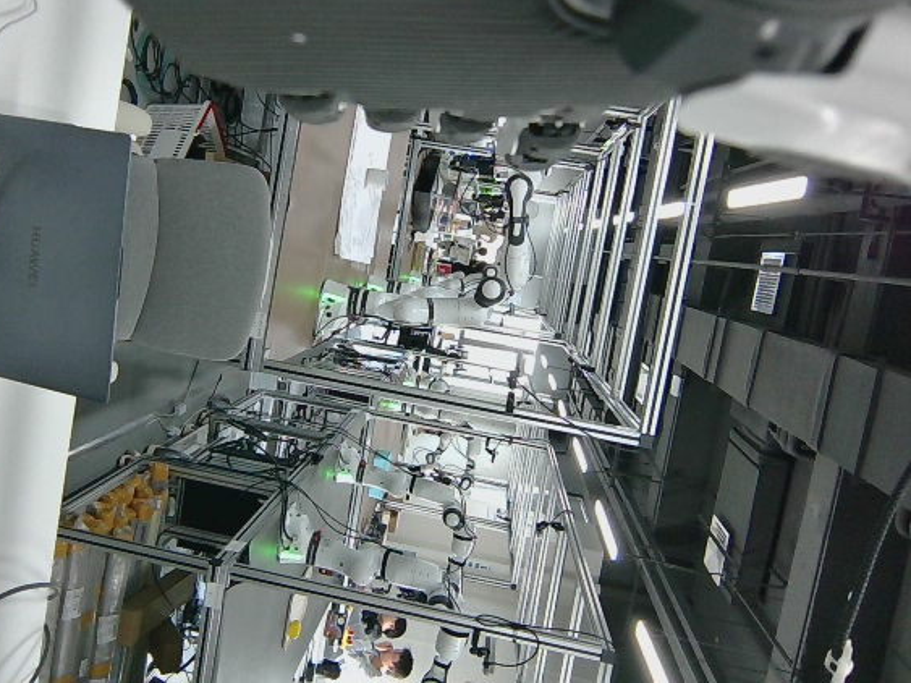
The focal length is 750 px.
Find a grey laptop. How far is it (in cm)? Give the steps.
Pixel: (34, 326)
Edges: (26, 382), (47, 123)
Size in pixels = sqrt((47 - 26)^2 + (382 - 123)^2) = 260 px
Physical size: about 30.6 cm
Depth = focal length * physical size / size in pixels = 750 * 30.6 / 260 = 88.3 cm
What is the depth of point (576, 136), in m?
0.209
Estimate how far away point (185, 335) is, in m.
1.259
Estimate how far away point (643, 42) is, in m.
0.091
